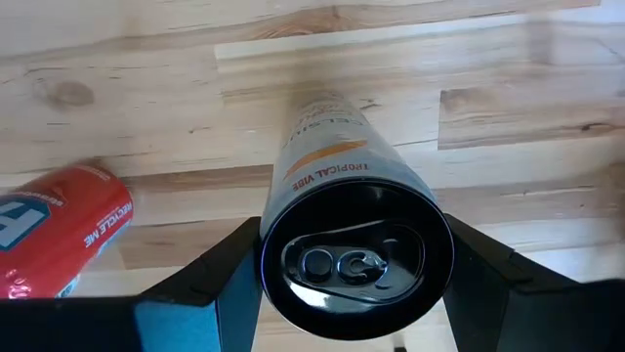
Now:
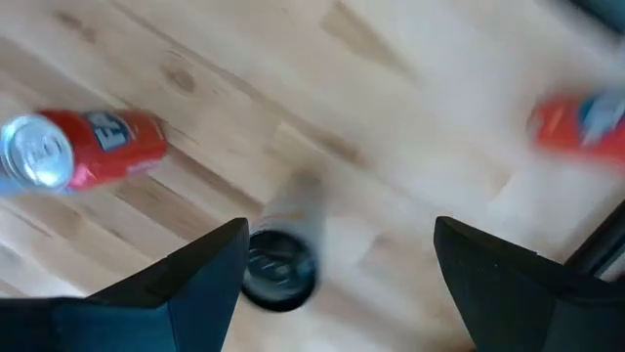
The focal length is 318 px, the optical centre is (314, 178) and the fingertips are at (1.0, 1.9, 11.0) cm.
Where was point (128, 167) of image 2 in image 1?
[86, 240]
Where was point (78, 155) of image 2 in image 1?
out of view
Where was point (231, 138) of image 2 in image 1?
[180, 116]
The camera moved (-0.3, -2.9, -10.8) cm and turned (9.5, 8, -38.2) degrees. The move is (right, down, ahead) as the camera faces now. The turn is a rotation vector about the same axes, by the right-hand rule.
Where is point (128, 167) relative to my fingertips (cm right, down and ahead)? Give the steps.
In image 1: (86, 240)
Lens distortion: small
Without the rotation = (86, 240) rotated by (-9.5, -8, 38.2) degrees = (6, 110)
Disparity in x = 6 - 128 = -122 px
Pixels from centre = 6 - 314 = -308 px
Depth = (focal length * move right - pixels from centre * move ahead) / disparity = (318 * (-0.3) - (-308) * (-10.8)) / (-122) = (-95.4 - 3326.4) / (-122) = -3421.8 / (-122) = 28.0 cm
Right of the camera: about -16.6 cm
Down from the camera: about -1.0 cm
Offset = (right, down, depth) - fingertips = (-16.6, -1.0, 28.0) - (1.0, 1.9, 11.0) = (-17.6, -2.9, 17.0) cm
Between the fingers? no
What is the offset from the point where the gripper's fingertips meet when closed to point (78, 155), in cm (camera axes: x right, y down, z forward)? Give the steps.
In image 1: out of view, so can't triangulate
Estimated depth: about 22.3 cm
Right of the camera: about -16.8 cm
Down from the camera: about -1.6 cm
Offset = (right, down, depth) - fingertips = (-16.8, -1.6, 22.3) - (1.0, 1.9, 11.0) = (-17.8, -3.5, 11.3) cm
Between the fingers? no
